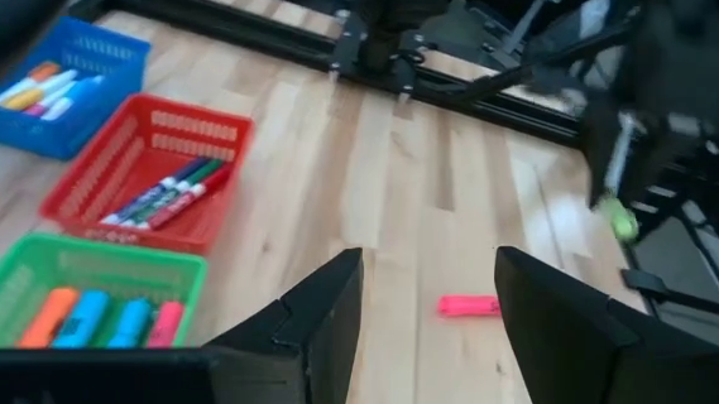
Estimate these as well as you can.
[request] If I wanted my jaws lined up with the green basket at <52, 261>, how far would I slide sideways? Report lengths in cm.
[reply] left by 23.8 cm
[request] wrist cam: the blue marker at <80, 326> above or below the jaws' center line, how far
Report lengths in cm.
[reply] down by 11.4 cm
[request] Estimate the left/right move needed to align the gripper with the blue marker at <80, 326>. Report lengths in cm.
[reply] left by 21.6 cm
[request] What distance lies between the red basket at <161, 131> and the tips of the gripper? Report lengths in cm.
[reply] 37.8 cm
[request] What forward distance along the tool axis separates the fingertips from the green basket at <52, 261>? Report lengths in cm.
[reply] 14.0 cm
